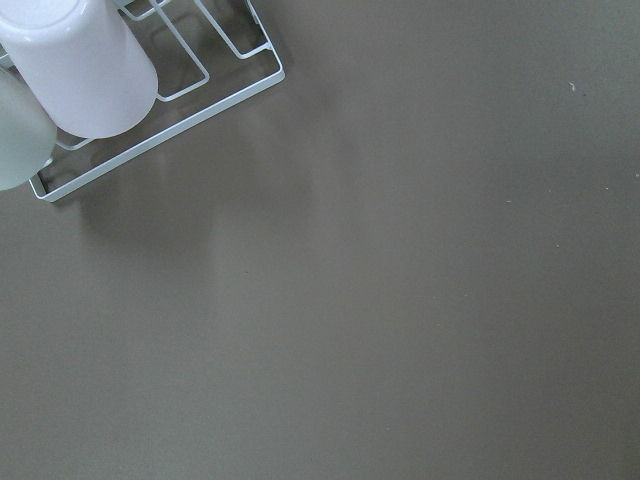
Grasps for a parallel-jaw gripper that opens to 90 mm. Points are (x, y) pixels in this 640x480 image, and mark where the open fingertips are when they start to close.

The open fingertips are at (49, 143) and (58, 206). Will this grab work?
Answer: No

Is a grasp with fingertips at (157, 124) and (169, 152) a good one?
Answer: Yes

